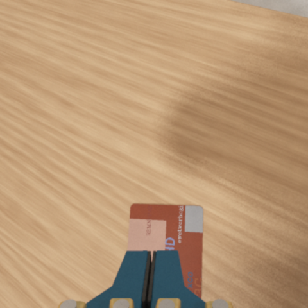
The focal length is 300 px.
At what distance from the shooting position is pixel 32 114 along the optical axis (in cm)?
27.1

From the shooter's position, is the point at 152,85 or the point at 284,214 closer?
the point at 284,214

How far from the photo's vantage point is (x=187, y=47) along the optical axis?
225 millimetres

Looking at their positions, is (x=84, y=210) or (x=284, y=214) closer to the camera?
(x=284, y=214)

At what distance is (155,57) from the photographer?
0.768 ft

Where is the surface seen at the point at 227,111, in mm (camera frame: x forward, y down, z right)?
(203, -29, 51)

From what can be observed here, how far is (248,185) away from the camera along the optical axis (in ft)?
0.616

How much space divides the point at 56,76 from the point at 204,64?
0.445 feet

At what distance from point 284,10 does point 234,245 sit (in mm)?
922

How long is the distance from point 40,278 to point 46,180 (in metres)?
0.076

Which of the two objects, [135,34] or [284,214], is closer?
[284,214]

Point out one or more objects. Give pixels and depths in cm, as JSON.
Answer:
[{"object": "card", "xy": [170, 236], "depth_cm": 20.0}]

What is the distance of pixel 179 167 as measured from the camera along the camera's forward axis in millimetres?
208

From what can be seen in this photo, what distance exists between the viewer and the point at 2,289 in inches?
9.67

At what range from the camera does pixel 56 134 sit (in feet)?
0.840

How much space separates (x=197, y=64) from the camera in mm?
219

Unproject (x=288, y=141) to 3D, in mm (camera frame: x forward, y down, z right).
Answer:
(184, -8, 86)

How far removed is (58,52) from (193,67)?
5.19 inches
